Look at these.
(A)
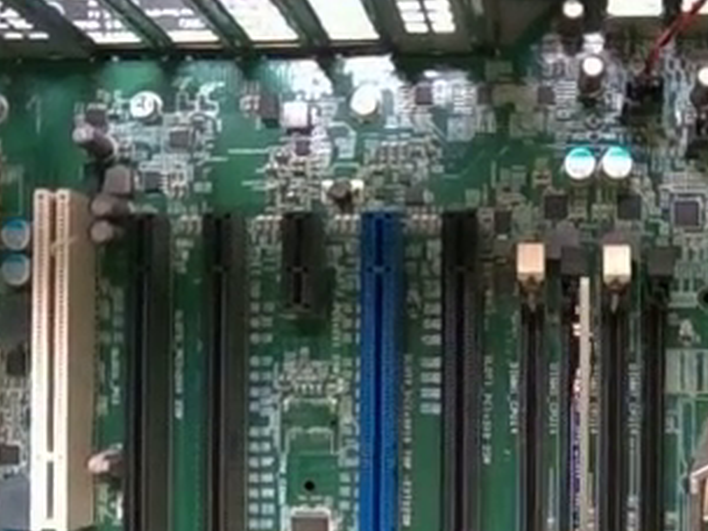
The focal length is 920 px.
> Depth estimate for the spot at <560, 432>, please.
about 0.226 m
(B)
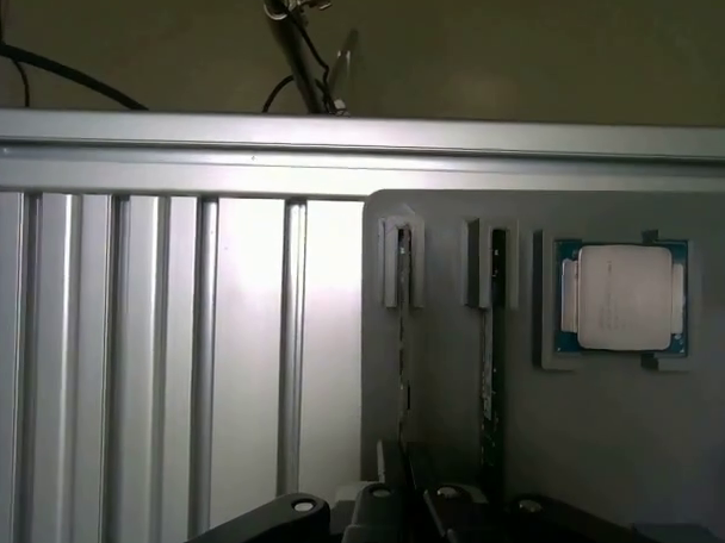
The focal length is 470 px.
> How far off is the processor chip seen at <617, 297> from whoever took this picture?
about 0.186 m
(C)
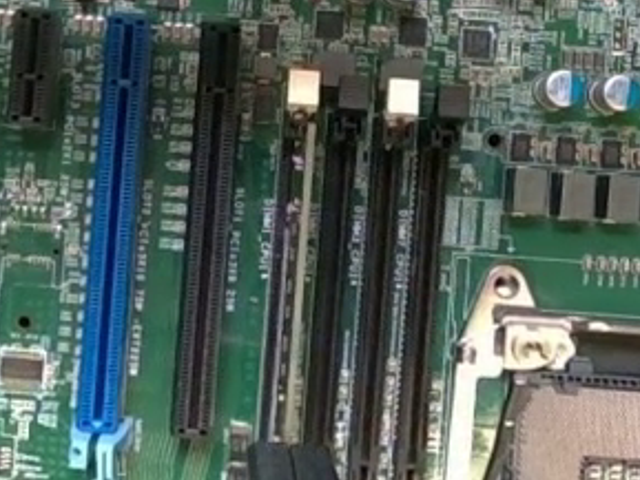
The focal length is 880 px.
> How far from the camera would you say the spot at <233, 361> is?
about 0.199 m
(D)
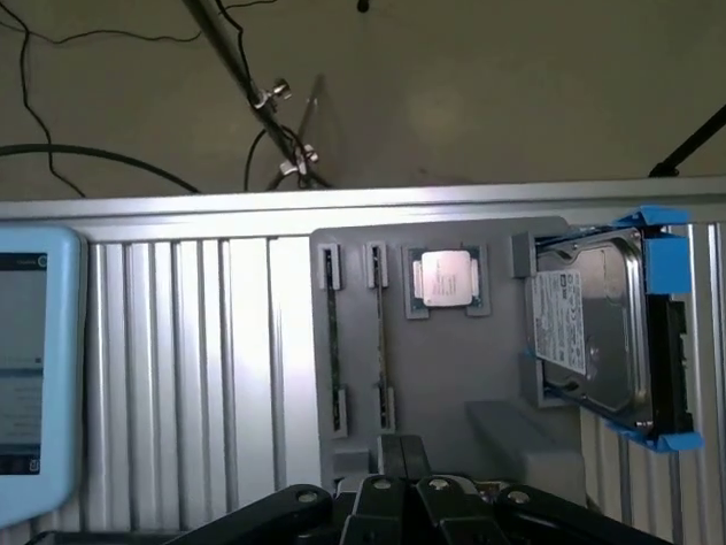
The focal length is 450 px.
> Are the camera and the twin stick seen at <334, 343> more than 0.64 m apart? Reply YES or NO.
NO
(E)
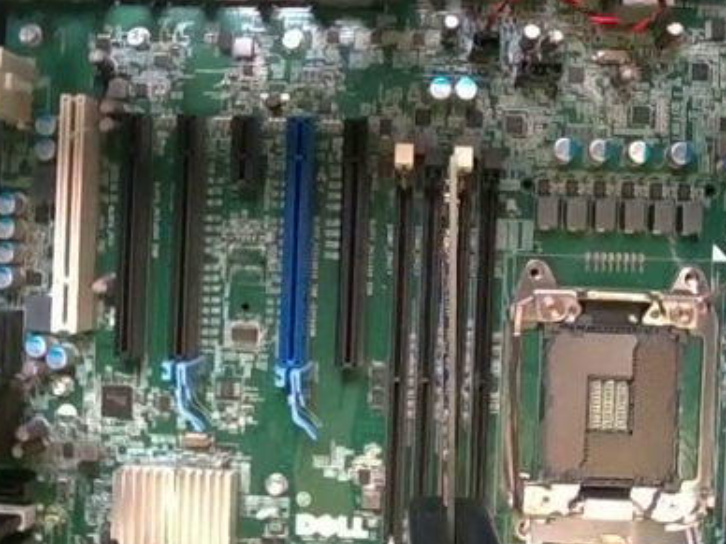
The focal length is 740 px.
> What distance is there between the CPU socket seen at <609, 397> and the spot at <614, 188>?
about 0.077 m
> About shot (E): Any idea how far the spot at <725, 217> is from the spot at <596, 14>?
about 0.088 m
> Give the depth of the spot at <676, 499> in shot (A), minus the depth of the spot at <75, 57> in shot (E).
-0.061 m
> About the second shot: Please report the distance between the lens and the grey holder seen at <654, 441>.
about 0.197 m
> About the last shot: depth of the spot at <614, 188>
about 0.265 m
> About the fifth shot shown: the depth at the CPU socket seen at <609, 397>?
about 0.267 m
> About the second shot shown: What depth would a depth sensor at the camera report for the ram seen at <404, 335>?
about 0.196 m
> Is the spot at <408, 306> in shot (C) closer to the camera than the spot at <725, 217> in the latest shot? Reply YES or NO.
YES
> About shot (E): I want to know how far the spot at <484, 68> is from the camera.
about 0.268 m
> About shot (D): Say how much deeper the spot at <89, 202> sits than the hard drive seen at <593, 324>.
about 0.118 m
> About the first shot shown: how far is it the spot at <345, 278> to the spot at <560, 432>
about 0.069 m
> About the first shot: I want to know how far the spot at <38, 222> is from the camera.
about 0.246 m
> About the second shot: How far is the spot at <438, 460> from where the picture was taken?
about 0.198 m
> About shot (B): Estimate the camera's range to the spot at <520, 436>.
about 0.198 m
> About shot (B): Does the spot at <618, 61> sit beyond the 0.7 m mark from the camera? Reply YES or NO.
YES
